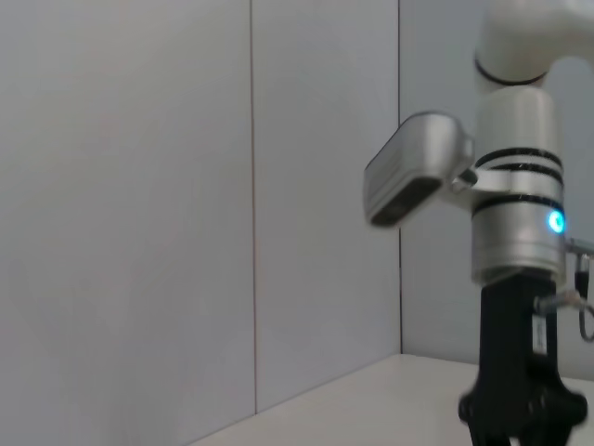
**Quick one: point (59, 321) nearer the lens than point (284, 102)? Reply YES or NO.**
YES

**What's the 3D distance point (219, 376) to point (267, 268) in centimetres? Number only.**
14.1

**Could you work out the distance between point (87, 125) and point (434, 273) in centimetres? Number only.**
64.5

**what depth is point (87, 125) at
Give it in centimetres. Number only.**
49.6

